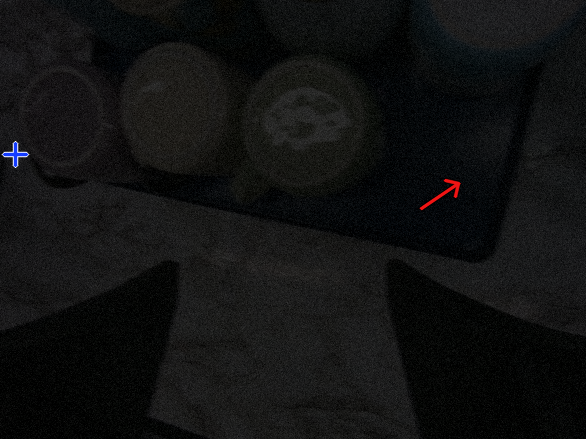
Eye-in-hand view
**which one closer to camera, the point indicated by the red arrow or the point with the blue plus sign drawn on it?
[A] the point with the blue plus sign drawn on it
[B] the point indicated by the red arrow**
B

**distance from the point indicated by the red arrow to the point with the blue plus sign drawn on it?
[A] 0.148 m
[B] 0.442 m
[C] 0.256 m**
B

